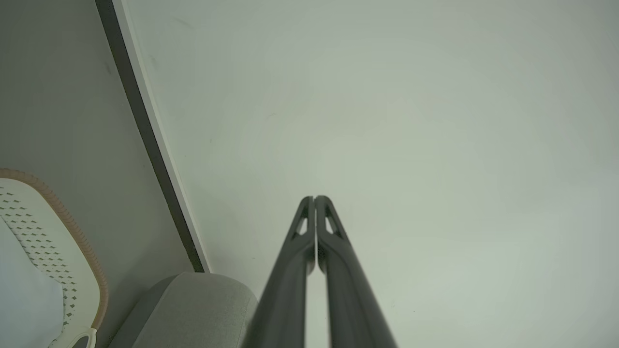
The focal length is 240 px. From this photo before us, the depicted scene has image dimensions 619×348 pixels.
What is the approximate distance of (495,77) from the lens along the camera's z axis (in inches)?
22.03

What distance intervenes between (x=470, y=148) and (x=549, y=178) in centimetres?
28.8

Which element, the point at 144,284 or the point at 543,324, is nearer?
the point at 144,284

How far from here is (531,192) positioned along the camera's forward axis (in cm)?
71.2

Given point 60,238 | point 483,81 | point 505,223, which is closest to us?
point 60,238

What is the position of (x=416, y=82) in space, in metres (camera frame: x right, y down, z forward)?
(0.263, -0.252, 0.576)

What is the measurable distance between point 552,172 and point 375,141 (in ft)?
1.803

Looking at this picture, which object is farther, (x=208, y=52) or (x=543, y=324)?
(x=543, y=324)

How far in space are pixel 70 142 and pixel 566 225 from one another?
1.432 m

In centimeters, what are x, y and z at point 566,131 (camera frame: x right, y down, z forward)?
(70.3, -14.5, 61.1)

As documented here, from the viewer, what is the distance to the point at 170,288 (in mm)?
641

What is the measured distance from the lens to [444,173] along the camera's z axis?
0.701m

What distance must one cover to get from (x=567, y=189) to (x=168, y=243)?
1.314 m

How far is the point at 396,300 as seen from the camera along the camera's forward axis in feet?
3.395

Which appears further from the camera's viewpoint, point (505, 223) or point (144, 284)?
point (505, 223)

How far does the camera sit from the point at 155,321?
55.9cm

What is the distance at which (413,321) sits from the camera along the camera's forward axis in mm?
1120

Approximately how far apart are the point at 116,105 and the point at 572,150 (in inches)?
48.90

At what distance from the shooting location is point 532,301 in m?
1.003

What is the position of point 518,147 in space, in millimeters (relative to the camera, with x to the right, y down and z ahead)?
(588, -106, 645)

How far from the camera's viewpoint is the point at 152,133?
65.5 centimetres

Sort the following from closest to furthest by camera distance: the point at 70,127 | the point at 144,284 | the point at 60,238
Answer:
the point at 60,238
the point at 70,127
the point at 144,284

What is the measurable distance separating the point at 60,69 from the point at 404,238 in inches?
40.02
